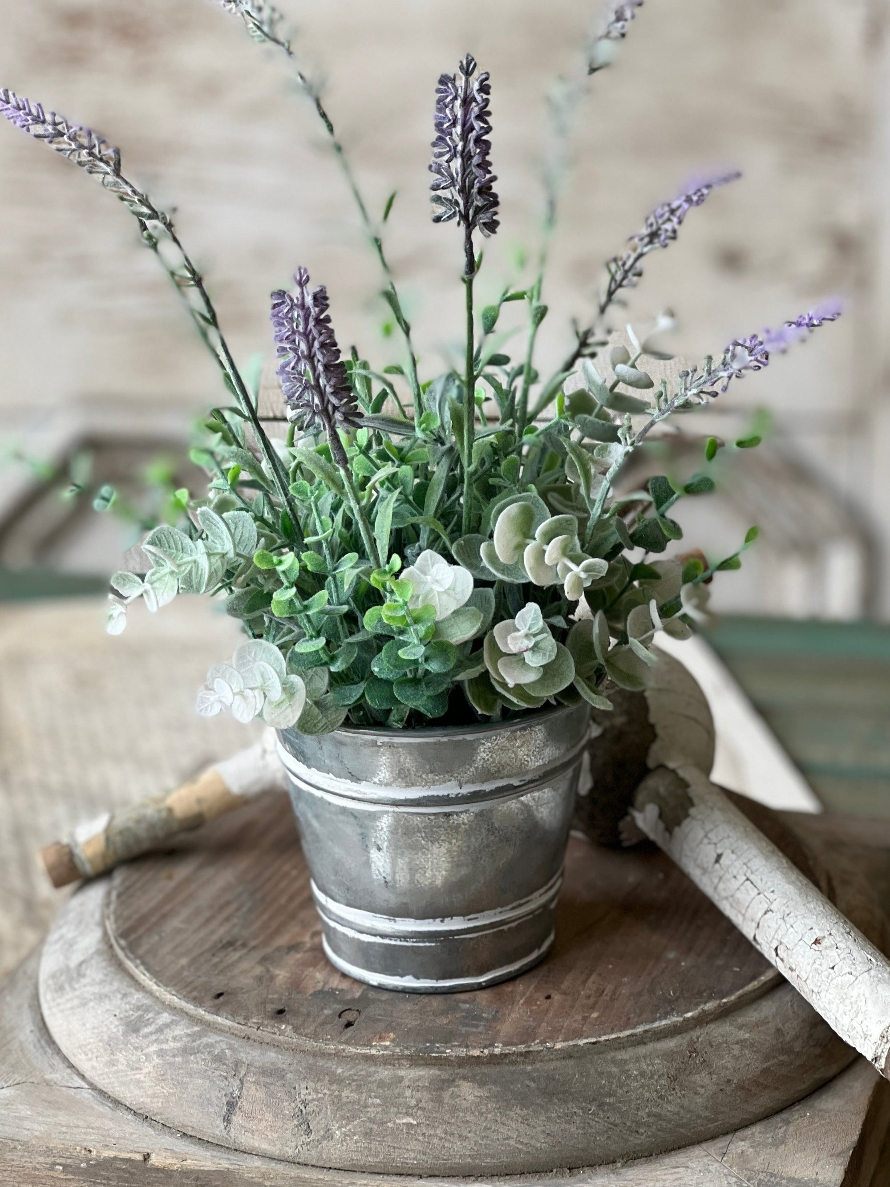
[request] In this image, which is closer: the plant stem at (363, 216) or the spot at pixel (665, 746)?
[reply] plant stem at (363, 216)
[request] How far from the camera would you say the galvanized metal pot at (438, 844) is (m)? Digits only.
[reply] 0.678
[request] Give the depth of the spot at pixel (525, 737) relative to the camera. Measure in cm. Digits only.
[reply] 66.9
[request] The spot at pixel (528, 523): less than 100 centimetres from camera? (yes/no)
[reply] yes
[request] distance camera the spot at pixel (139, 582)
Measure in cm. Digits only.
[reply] 64.0
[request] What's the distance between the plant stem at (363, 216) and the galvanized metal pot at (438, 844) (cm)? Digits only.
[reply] 23.3
